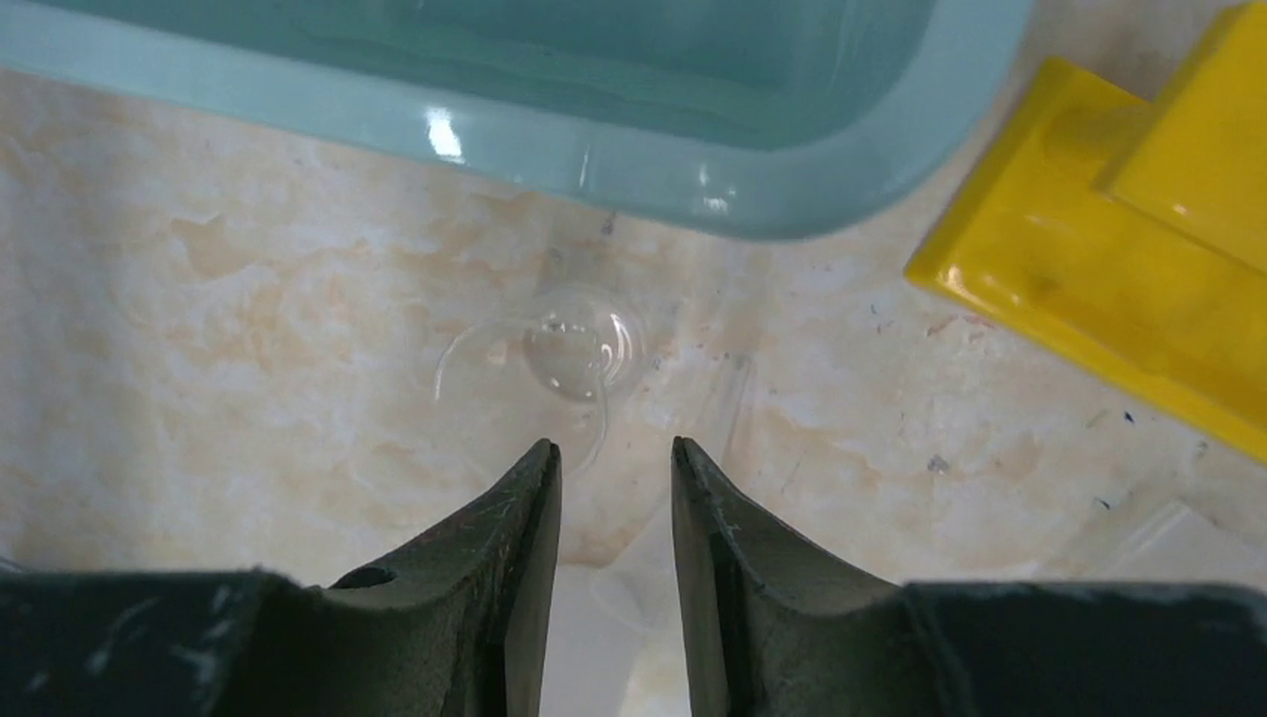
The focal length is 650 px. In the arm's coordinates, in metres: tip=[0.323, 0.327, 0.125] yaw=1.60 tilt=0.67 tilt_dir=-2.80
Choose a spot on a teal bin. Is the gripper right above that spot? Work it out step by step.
Teal bin: pixel (785, 97)
Going straight down, the gripper lands at: (687, 350)
Error right in the picture ≈ 0.032 m
Error up in the picture ≈ 0.090 m
Picture right, in the arm's axes = (cos(yaw), sin(yaw)) = (cos(1.60), sin(1.60)) = (-0.029, 1.000)
Picture up, in the arm's axes = (-sin(yaw), cos(yaw)) = (-1.000, -0.029)
Move = error right × picture right + error up × picture up = 0.032 × (-0.029, 1.000) + 0.090 × (-1.000, -0.029) = (-0.091, 0.029) m
New position = tip + move = (0.323, 0.327) + (-0.091, 0.029) = (0.232, 0.356) m
Length of the move = √((-0.091)² + 0.029²) = 0.096 m
Lined up (within 0.02 m)? 0.096 ≥ 0.02, so no
